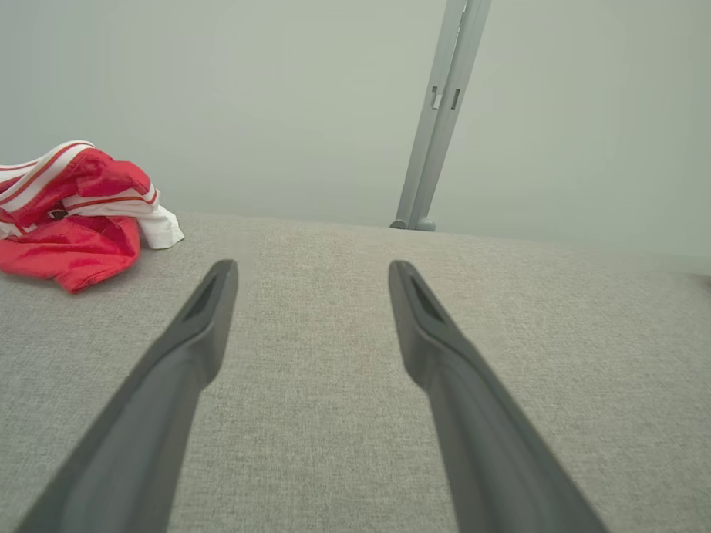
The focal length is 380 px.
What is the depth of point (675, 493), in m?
0.199
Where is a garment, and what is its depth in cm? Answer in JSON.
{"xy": [42, 215], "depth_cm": 30.7}
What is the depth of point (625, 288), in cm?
38.3
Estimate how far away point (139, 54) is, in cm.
56.4
